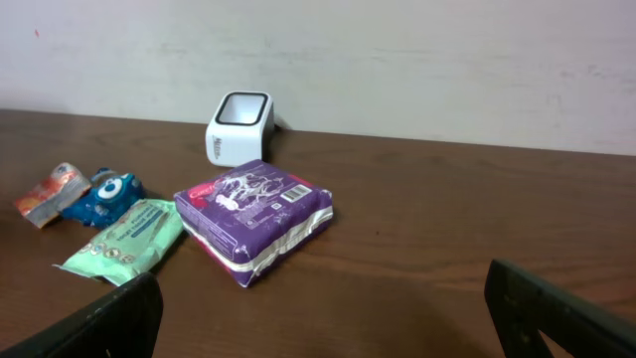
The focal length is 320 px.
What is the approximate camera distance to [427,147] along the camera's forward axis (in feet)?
1.859

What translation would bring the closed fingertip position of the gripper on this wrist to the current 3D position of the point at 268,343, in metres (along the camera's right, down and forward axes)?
(-0.037, 0.098, 0.162)

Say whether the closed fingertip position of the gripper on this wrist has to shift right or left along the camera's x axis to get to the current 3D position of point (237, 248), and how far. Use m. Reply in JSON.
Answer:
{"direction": "left", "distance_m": 0.067}

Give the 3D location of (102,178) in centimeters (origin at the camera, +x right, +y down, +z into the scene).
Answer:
(-27.2, 0.1, 41.0)

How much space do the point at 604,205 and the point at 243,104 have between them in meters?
0.524

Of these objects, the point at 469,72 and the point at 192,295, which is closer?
the point at 192,295

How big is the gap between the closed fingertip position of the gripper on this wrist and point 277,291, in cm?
22.0

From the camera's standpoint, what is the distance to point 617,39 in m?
0.464

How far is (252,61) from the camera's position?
22.47 inches

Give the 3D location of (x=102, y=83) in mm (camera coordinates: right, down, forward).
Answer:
(-430, -191, 647)

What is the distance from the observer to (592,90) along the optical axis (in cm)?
50.2

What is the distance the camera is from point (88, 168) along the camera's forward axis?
0.495 meters

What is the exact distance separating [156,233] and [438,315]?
0.284 meters

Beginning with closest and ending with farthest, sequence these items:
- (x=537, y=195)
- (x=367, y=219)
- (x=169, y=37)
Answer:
(x=367, y=219) < (x=537, y=195) < (x=169, y=37)

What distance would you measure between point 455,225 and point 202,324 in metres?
0.294

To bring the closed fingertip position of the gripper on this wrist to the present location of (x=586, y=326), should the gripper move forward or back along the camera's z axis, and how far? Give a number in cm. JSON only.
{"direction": "back", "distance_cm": 3.4}

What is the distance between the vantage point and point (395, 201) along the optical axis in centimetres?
42.6

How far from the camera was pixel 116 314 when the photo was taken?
0.075m

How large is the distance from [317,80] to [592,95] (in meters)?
0.442

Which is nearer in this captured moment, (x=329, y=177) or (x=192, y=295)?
(x=192, y=295)

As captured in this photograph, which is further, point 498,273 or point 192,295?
point 192,295

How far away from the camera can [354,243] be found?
358 millimetres

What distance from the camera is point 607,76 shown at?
489mm

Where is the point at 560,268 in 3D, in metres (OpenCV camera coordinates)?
(0.251, 0.093, 0.325)

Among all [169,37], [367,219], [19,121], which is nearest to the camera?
[367,219]

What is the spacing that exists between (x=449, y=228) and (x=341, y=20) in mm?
358

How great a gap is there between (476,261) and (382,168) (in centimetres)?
20.4
